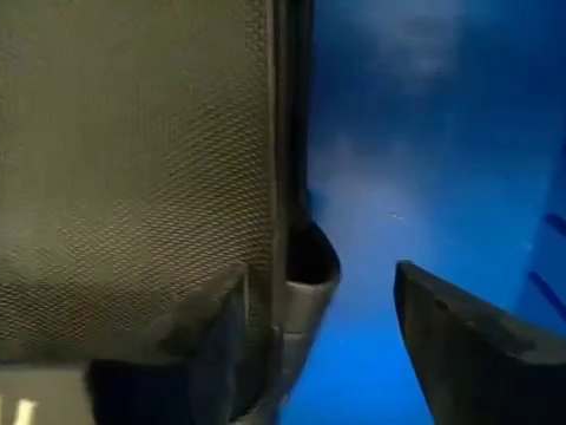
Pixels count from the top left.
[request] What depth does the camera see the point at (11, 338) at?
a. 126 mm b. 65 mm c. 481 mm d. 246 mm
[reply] a
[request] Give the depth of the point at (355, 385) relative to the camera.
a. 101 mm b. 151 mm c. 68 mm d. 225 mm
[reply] d
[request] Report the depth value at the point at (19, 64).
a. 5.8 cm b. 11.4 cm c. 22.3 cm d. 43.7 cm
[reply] b
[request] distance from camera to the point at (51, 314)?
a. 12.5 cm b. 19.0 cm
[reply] a
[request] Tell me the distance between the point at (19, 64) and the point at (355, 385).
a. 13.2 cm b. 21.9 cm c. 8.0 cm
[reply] b
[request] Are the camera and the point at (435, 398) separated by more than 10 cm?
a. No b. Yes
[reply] a
